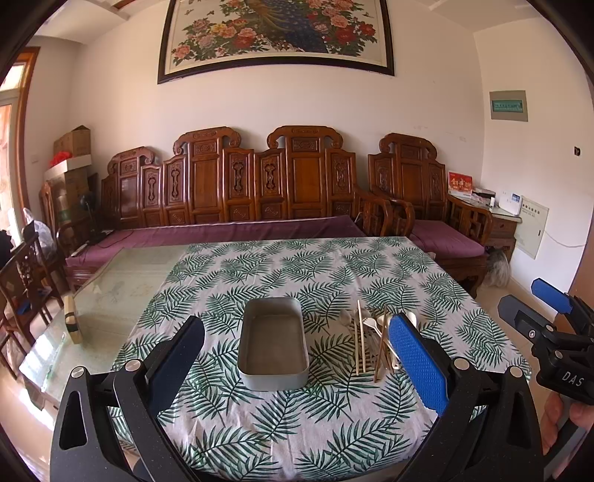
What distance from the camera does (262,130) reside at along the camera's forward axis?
1406 millimetres

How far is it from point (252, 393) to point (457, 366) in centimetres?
36.8

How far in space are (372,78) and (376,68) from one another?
0.101 metres

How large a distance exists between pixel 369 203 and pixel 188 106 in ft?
4.697

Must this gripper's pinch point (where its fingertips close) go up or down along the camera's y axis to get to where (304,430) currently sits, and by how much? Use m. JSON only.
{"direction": "down", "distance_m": 0.240}

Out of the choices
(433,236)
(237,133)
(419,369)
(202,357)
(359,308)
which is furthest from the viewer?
(237,133)

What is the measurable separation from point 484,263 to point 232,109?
1.983 meters

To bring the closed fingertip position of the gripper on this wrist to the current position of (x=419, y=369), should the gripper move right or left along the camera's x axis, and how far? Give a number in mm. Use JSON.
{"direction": "right", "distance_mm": 52}

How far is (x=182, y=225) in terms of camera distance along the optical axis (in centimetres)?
145.9

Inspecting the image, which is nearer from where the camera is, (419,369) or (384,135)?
(419,369)

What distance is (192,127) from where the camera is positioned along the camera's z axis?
1.349 m

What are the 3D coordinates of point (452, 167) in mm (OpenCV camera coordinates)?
(1335, -732, 1519)

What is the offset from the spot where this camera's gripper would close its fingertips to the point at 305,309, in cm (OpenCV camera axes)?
(2.2, 10.4, 41.8)

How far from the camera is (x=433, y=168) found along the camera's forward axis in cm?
147.7

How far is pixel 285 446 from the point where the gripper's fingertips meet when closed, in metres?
0.279

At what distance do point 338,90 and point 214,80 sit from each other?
886mm

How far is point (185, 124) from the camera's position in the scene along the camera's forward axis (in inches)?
52.37

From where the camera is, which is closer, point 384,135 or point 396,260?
point 396,260

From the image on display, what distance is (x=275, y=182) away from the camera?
1.475 m

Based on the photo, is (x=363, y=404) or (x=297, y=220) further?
(x=297, y=220)

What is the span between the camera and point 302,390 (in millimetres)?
345

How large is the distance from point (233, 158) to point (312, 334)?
1.339 metres

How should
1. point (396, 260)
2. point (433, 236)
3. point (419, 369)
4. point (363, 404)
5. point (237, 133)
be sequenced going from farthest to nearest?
point (237, 133) > point (433, 236) > point (396, 260) > point (363, 404) > point (419, 369)

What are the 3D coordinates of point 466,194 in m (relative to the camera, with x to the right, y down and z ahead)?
(1.437, -0.490, 1.501)

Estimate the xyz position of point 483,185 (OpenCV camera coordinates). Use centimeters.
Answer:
(176.5, -63.1, 155.6)

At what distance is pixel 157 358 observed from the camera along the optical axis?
0.071 metres

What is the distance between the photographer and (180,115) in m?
1.298
